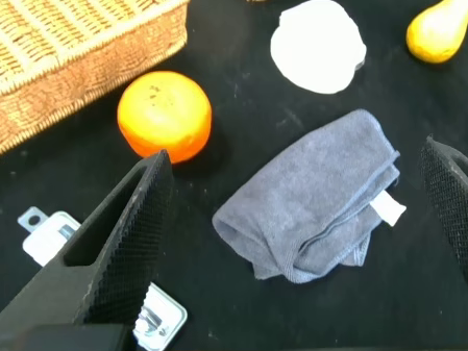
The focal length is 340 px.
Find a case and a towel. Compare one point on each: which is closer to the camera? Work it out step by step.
Case: at (46, 236), depth ≈ 24.2 cm
Towel: at (313, 216), depth ≈ 29.0 cm
Compare the depths: 24.2 < 29.0
Answer: case
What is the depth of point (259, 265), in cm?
26.3
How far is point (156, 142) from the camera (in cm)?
24.4
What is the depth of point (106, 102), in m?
0.30
